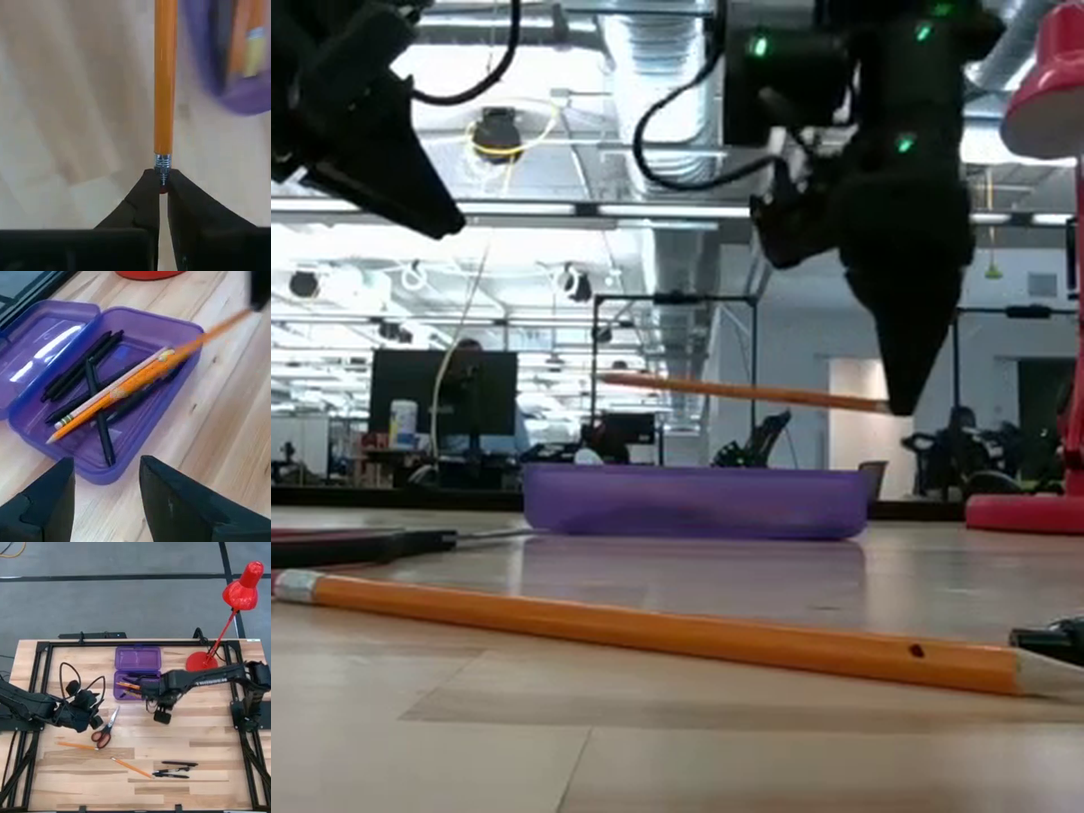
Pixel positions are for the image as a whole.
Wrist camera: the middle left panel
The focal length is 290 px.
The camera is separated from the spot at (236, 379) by 35.0 centimetres.
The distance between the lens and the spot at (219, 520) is 6.4 centimetres.
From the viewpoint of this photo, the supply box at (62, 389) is 34.4 centimetres away.
